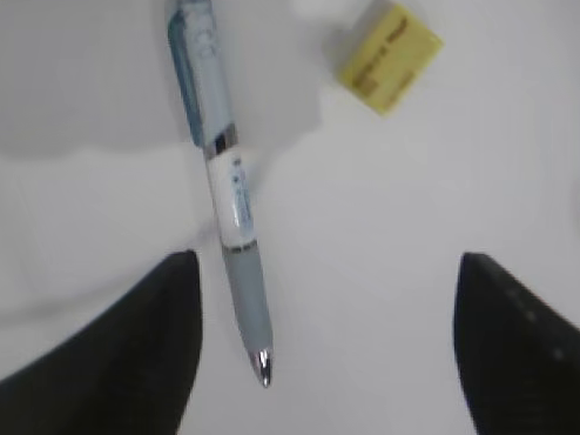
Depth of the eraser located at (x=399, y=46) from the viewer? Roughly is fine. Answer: Close to 18 cm.
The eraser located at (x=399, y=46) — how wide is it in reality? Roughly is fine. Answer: I'd estimate 2 cm.
